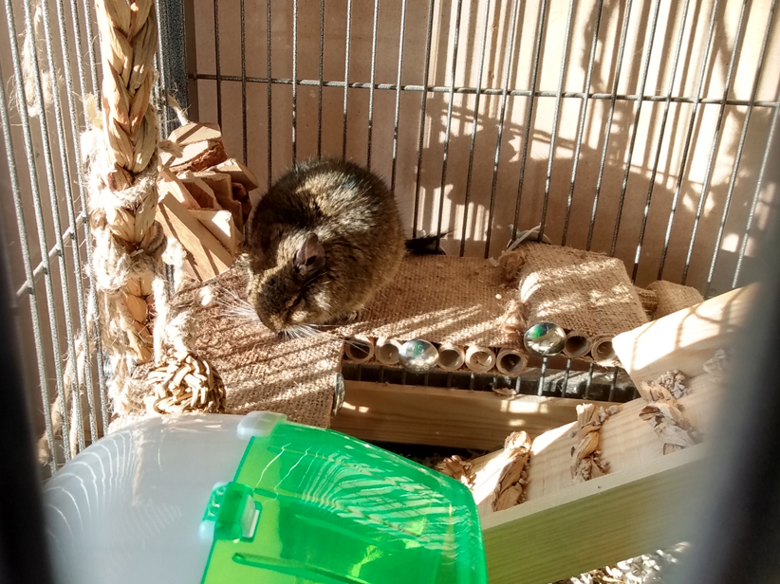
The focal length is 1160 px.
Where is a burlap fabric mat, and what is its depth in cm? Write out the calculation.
Pixel: (400, 319)
Endpoints: (192, 350), (695, 291)
Span in pixels = sqrt((695 - 192)**2 + (350 - 291)**2) = 506 px
Physical span ~ 32.1 cm
Distance from the camera = focal length * physical span / span in pixels = 1160 * 32.1 / 506 = 73.6 cm
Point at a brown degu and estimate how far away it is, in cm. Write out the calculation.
Pixel: (322, 246)
Endpoints: (271, 329), (367, 169)
Span in pixels = sqrt((367 - 271)**2 + (329 - 169)**2) = 187 px
Physical span ~ 11.6 cm
Distance from the camera = focal length * physical span / span in pixels = 1160 * 11.6 / 187 = 72.0 cm
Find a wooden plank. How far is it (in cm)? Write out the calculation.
Pixel: (443, 415)
Endpoints: (338, 412), (572, 418)
Span in pixels = sqrt((572 - 338)**2 + (418 - 412)**2) = 234 px
Physical span ~ 14.0 cm
Distance from the camera = focal length * physical span / span in pixels = 1160 * 14.0 / 234 = 69.4 cm
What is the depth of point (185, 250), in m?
0.672
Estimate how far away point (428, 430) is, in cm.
69.9
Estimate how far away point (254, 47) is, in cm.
80.8
